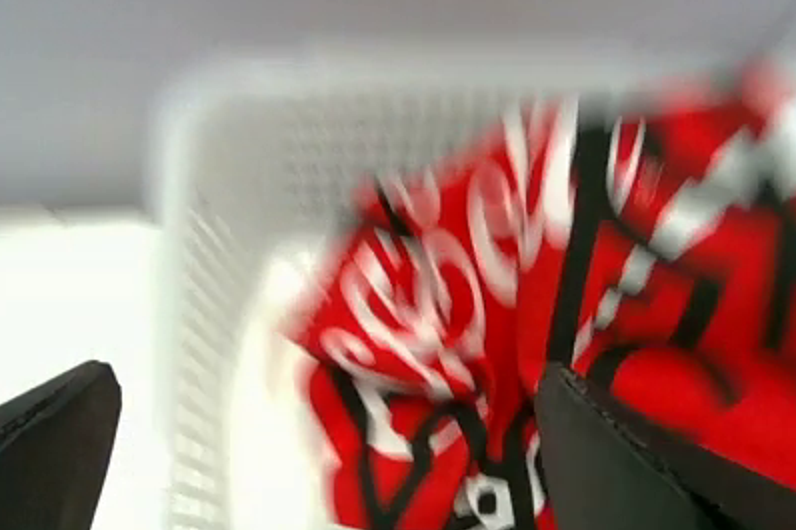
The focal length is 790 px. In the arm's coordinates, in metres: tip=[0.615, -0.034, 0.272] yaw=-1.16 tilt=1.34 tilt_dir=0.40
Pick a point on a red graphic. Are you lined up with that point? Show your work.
Red graphic: at (719, 385)
Going straight down, the gripper lands at: (313, 521)
Error right in the image ≈ 0.112 m
Error up in the image ≈ 0.024 m
Image right, in the arm's axes = (cos(yaw), sin(yaw)) = (cos(-1.16), sin(-1.16)) = (0.399, -0.917)
Image up, in the arm's axes = (-sin(yaw), cos(yaw)) = (0.917, 0.399)
Move = error right × image right + error up × image up = 0.112 × (0.399, -0.917) + 0.024 × (0.917, 0.399) = (0.067, -0.093) m
Target = tip + move = (0.615, -0.034) + (0.067, -0.093) = (0.682, -0.127) m
Length of the move = √(0.067² + (-0.093)²) = 0.115 m
Lined up (within 0.02 m)? 0.115 ≥ 0.02, so no
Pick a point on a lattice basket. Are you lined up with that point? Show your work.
Lattice basket: at (205, 405)
Going straight down, the gripper lands at: (313, 521)
Error right in the image ≈ -0.043 m
Error up in the image ≈ 0.045 m
Image right, in the arm's axes = (cos(yaw), sin(yaw)) = (cos(-1.16), sin(-1.16)) = (0.399, -0.917)
Image up, in the arm's axes = (-sin(yaw), cos(yaw)) = (0.917, 0.399)
Move = error right × image right + error up × image up = -0.043 × (0.399, -0.917) + 0.045 × (0.917, 0.399) = (0.024, 0.057) m
Target = tip + move = (0.615, -0.034) + (0.024, 0.057) = (0.639, 0.023) m
Length of the move = √(0.024² + 0.057²) = 0.062 m
Lined up (within 0.02 m)? 0.062 ≥ 0.02, so no
